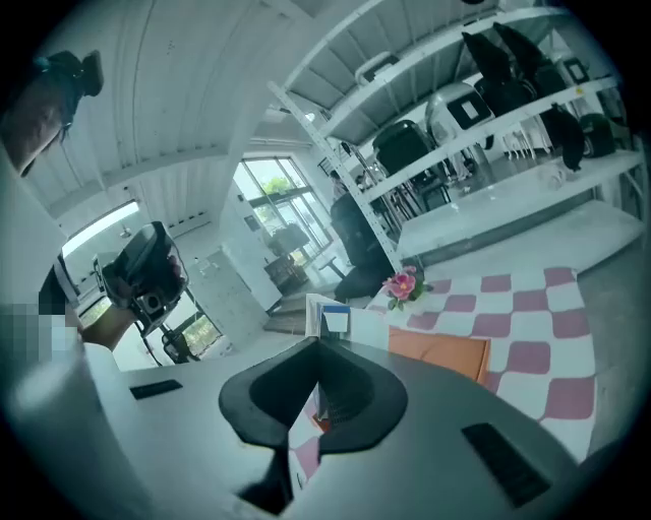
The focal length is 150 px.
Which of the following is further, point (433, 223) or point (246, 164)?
point (246, 164)

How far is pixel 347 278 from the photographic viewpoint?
1.501 m

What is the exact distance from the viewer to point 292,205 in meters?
5.073

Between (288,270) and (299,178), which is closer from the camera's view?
(288,270)

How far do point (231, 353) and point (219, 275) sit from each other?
151.3cm

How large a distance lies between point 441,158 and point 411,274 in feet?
1.823

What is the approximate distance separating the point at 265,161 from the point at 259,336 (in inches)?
219.03

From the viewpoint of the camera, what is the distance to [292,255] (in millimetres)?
4208

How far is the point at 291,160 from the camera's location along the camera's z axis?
218.69 inches

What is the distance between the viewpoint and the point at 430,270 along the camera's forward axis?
3.413ft

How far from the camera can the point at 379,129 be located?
0.943 metres

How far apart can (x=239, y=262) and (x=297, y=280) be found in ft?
4.678

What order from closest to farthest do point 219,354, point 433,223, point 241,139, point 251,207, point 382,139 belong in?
point 382,139
point 433,223
point 241,139
point 219,354
point 251,207

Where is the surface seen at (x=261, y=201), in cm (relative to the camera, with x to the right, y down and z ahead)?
(-186.7, -178.6, 427.4)

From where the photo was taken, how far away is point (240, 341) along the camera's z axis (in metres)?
2.480

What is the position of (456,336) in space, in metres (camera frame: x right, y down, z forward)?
(0.239, 0.138, 0.209)

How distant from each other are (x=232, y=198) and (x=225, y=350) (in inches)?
140.45

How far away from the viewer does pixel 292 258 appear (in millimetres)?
4080

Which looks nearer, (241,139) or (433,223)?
(433,223)

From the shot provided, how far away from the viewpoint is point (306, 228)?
17.072ft

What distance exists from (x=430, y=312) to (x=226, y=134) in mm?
2752

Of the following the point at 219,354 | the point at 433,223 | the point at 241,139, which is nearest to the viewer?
the point at 433,223

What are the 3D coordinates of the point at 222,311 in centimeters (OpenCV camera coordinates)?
(-187.4, 93.7, 245.5)
